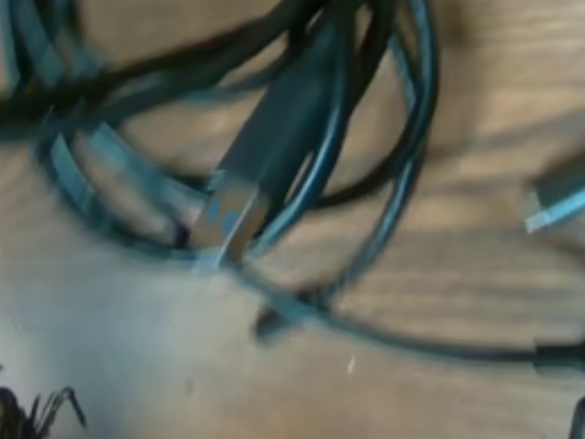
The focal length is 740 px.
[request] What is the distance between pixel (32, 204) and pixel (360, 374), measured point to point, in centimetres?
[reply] 18.7 cm
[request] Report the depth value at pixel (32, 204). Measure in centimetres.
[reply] 33.8 cm
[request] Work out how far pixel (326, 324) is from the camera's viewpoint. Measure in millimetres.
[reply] 226 mm
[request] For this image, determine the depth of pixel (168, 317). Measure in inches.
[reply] 11.4 in
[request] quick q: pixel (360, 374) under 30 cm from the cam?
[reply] Yes
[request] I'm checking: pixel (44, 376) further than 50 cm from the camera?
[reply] No
